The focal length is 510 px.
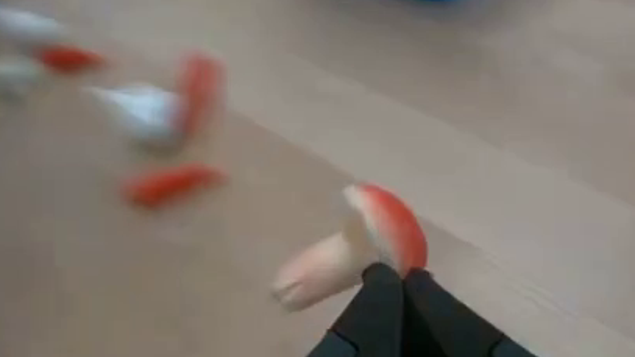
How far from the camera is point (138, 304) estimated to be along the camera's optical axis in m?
0.272

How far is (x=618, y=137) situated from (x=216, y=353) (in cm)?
20.4

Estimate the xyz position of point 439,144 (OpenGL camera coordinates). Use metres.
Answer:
(0.059, 0.016, -0.242)

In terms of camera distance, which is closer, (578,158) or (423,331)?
(423,331)

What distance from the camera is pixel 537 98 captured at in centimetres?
23.2

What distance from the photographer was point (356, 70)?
0.287m

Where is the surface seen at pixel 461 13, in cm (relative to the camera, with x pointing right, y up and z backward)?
(7.9, 9.0, -27.5)

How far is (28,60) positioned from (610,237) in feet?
1.473

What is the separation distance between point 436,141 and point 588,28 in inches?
3.61

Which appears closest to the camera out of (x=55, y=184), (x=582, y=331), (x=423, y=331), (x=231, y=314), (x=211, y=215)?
(x=423, y=331)

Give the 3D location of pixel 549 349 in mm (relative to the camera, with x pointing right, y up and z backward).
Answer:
(87, -64, -180)

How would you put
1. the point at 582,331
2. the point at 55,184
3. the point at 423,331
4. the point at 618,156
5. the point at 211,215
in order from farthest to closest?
the point at 55,184
the point at 211,215
the point at 618,156
the point at 582,331
the point at 423,331

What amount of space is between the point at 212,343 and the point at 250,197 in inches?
3.05

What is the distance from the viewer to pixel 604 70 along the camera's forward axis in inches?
8.82

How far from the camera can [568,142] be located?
215 millimetres

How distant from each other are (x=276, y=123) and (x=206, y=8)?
5.29 inches

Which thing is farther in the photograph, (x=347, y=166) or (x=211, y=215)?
(x=211, y=215)

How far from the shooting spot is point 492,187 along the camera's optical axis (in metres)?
0.220

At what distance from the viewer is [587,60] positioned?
23.1cm

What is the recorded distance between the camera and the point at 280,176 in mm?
273

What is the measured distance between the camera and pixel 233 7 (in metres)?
0.362

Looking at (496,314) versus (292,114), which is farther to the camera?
(292,114)

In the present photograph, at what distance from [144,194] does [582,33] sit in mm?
244
